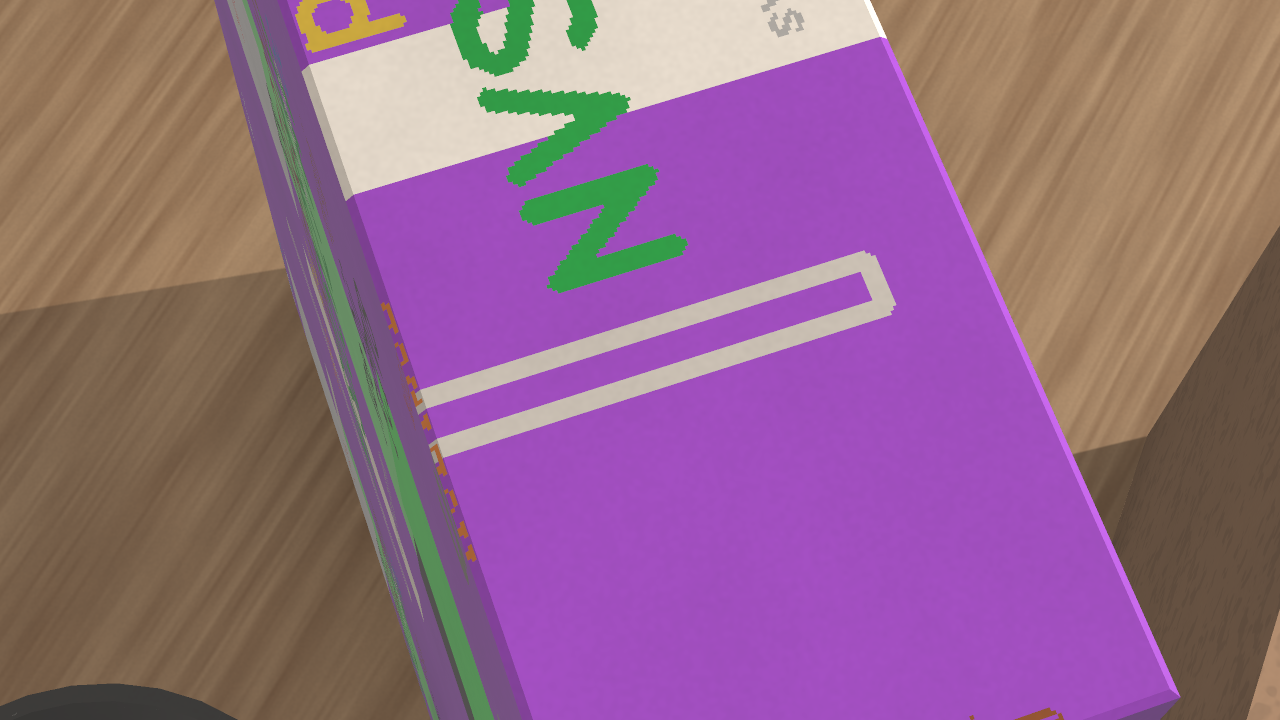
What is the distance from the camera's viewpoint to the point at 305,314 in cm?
48.0

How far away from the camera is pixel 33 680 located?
50.7 cm

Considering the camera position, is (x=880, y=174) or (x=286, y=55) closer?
(x=880, y=174)

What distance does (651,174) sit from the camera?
0.214 m

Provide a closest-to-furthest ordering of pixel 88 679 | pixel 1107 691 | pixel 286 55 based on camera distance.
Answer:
pixel 1107 691, pixel 286 55, pixel 88 679

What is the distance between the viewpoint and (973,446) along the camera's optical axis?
205mm

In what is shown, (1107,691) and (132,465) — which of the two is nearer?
(1107,691)

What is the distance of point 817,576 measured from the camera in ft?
0.657

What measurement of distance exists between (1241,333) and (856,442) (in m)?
0.244

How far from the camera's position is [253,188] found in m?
0.552

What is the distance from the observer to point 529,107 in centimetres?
21.7

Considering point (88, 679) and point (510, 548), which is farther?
point (88, 679)

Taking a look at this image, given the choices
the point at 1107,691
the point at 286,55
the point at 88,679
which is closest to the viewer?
the point at 1107,691

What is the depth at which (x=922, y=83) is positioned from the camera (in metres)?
0.568

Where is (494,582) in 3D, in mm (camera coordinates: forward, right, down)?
(199, -12, 18)

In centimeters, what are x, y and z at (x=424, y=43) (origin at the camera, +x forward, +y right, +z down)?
(21.9, -2.0, -2.9)

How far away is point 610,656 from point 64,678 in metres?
0.335

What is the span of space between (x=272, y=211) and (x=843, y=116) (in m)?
0.282

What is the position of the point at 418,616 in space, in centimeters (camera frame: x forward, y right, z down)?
(37.3, -3.4, 4.0)

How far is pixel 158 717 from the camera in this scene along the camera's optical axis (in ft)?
1.309

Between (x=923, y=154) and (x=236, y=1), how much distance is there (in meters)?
0.135

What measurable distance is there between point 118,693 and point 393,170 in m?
0.205

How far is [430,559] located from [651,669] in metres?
0.077
